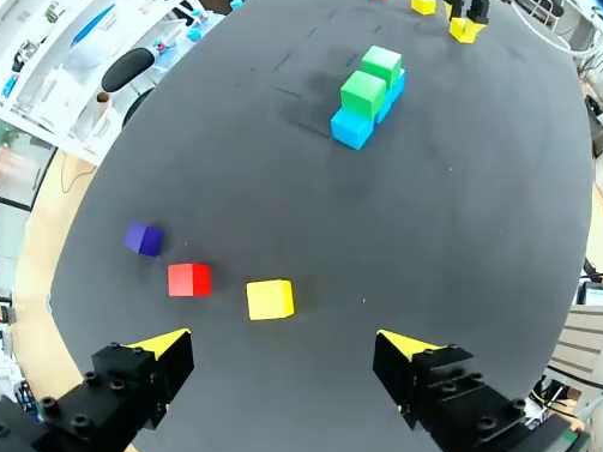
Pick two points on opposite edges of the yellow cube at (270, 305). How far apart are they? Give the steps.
Physical size ≈ 3.0 cm
Opposite edges: (268, 281), (272, 319)
Apparent size = √((272 − 268)² + (319 − 281)²) = 38 px
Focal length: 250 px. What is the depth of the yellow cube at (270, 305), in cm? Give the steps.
Depth = focal length × physical size / apparent size = 250 × 3.0 / 38 = 19.7 cm
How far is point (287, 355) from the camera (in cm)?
21.1
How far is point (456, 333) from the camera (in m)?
0.172
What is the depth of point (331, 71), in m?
0.249
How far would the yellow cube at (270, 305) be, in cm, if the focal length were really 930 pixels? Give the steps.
Depth = focal length × physical size / apparent size = 930 × 3.0 / 38 = 73.4 cm
